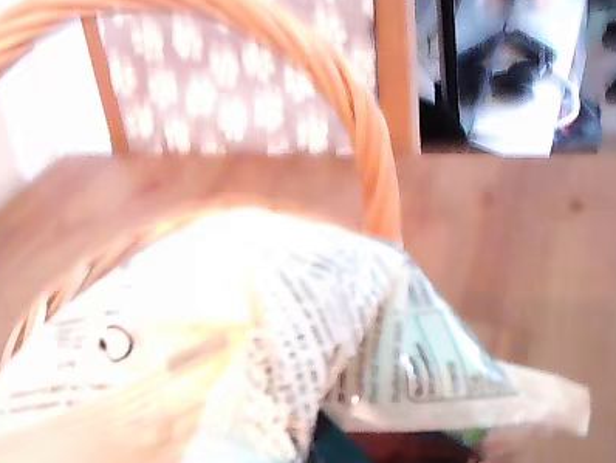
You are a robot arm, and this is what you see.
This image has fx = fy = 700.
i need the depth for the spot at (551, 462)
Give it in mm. 339 mm.
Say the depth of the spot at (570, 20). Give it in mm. 1676 mm.
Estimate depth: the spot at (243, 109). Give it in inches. 26.3 in.
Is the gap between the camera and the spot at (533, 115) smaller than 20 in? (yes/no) No.
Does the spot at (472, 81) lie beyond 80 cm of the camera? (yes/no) Yes.
